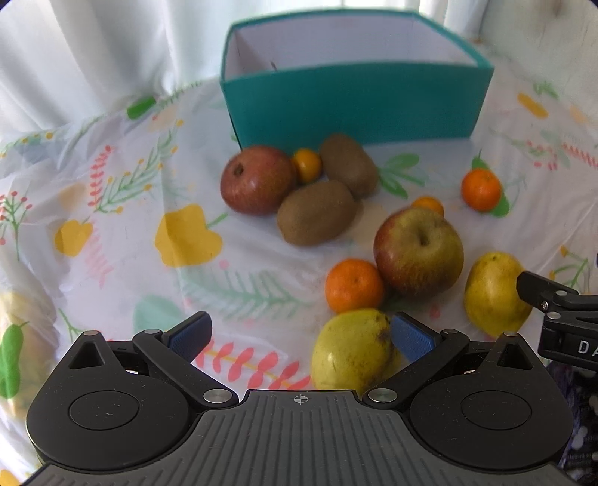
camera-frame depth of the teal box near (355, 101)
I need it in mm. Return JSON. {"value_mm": 234}
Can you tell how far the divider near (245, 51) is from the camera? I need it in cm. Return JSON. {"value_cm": 33.7}
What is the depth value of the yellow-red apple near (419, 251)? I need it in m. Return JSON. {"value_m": 0.173}
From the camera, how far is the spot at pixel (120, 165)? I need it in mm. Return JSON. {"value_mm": 327}
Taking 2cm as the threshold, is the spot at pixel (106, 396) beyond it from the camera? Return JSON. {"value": true}
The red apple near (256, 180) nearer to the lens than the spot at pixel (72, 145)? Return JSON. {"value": true}
